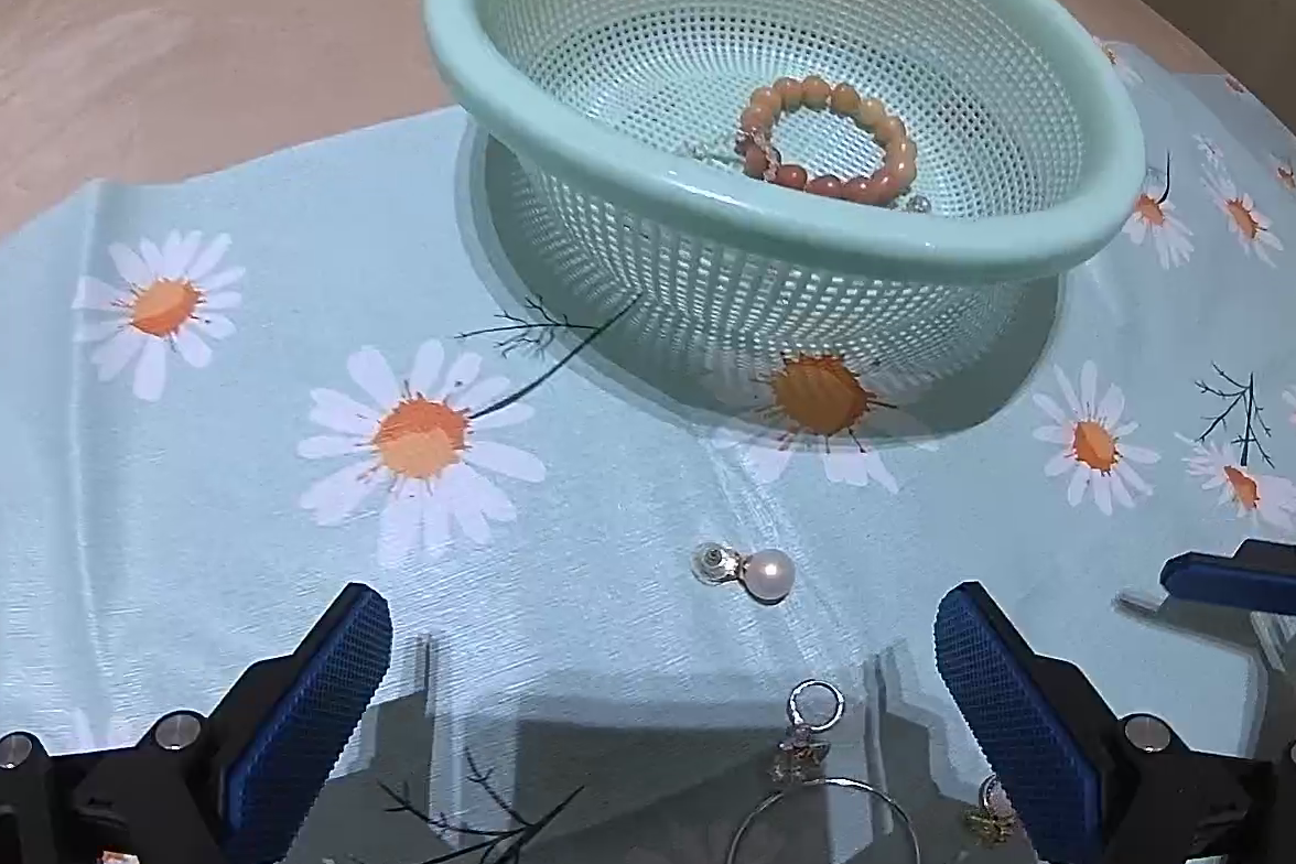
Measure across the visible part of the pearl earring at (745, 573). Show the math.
Actual size ≈ 2.4 cm
Edge pixels: (693, 568), (793, 579)
Size in the image = √((793 − 693)² + (579 − 568)²) = 101 px
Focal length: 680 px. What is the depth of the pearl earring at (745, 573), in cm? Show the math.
Distance from the camera = focal length × actual size / size in the image = 680 × 2.4 / 101 = 16.2 cm
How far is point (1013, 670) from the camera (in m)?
0.083
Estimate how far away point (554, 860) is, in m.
0.116
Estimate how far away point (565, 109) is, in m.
0.118
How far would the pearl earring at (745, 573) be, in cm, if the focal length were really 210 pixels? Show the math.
Distance from the camera = focal length × actual size / size in the image = 210 × 2.4 / 101 = 5.0 cm
